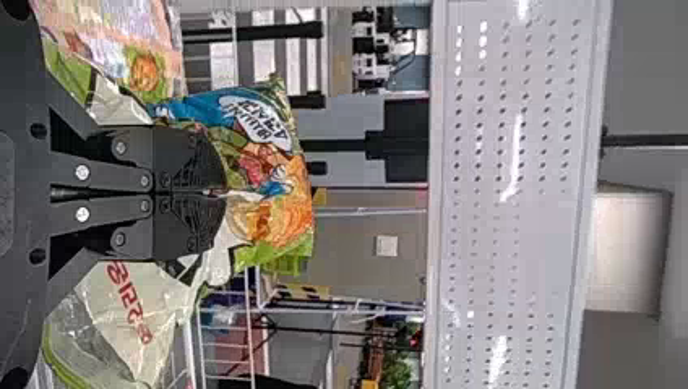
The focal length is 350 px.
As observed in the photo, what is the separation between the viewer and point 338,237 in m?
2.20

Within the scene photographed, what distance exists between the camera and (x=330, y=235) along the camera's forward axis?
2.21 metres

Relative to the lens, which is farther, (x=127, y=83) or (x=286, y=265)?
(x=286, y=265)

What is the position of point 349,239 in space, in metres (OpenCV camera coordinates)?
(0.034, 0.287, 2.195)

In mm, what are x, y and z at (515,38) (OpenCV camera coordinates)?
(196, -178, 399)

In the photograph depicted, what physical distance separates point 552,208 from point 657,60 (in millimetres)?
2447

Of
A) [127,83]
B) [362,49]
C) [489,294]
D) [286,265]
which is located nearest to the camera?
[127,83]

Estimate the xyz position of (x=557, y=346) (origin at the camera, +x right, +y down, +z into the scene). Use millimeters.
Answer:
(274, 197, 448)

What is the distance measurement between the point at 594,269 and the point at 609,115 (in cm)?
115.8

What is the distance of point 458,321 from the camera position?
0.46m

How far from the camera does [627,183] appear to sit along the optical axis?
222.1 centimetres

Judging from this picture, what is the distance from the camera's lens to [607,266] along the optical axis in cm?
198.9

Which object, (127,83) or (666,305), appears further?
(666,305)

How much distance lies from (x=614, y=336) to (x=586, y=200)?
2.57 meters

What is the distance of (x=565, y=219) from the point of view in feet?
1.39

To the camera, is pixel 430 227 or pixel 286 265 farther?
pixel 286 265

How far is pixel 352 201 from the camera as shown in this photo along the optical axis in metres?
2.18

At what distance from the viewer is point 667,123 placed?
6.460 ft

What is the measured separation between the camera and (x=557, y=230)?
16.76 inches

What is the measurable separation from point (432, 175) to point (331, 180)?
1772 millimetres

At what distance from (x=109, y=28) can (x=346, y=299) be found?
213.5cm

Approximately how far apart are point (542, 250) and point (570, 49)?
0.778 ft

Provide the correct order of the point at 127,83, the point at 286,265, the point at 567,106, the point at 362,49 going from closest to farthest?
1. the point at 127,83
2. the point at 567,106
3. the point at 286,265
4. the point at 362,49
